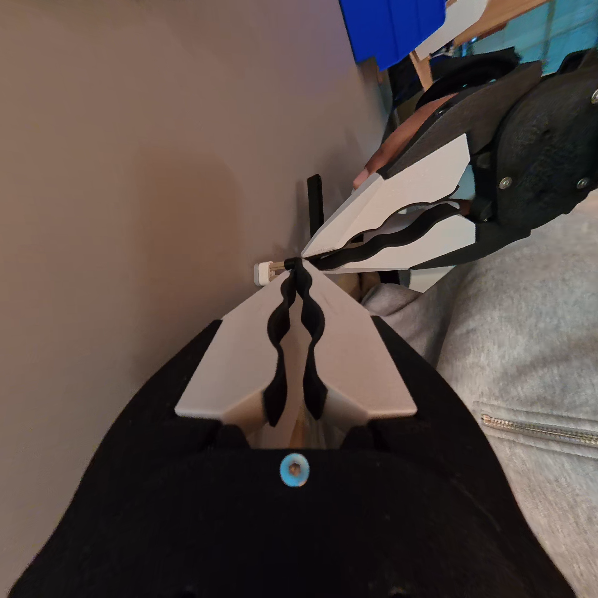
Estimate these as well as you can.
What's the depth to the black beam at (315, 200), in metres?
Close to 0.160 metres.
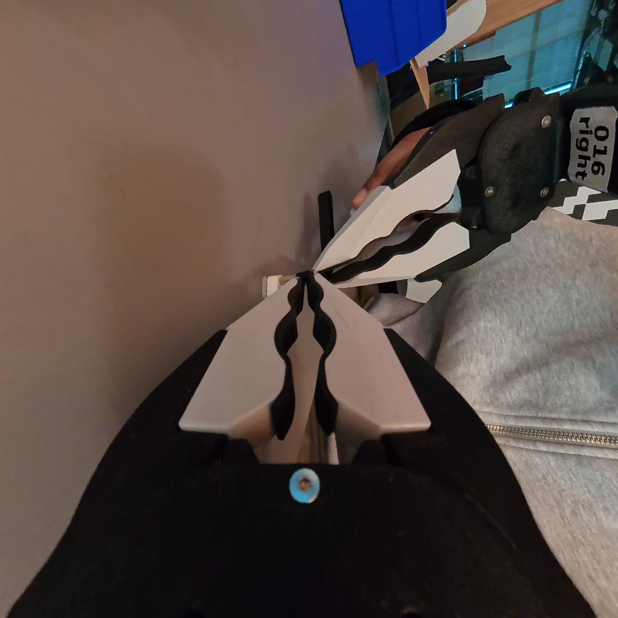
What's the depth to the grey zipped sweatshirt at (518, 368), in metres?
Close to 0.234 metres.
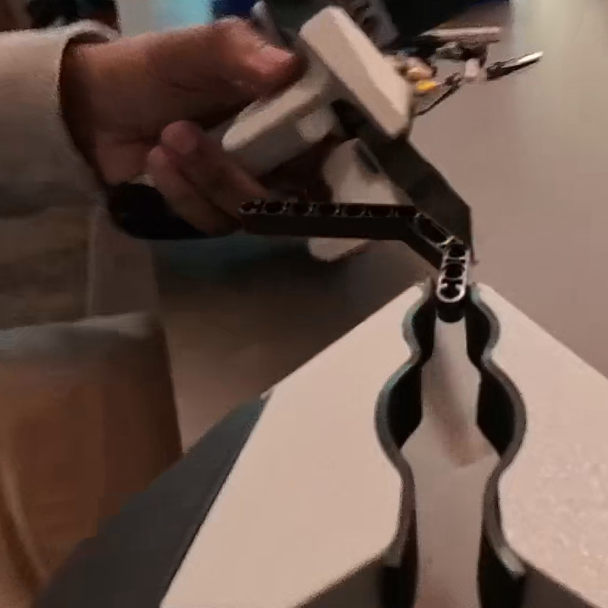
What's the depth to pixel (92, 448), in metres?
Close to 0.305 metres.
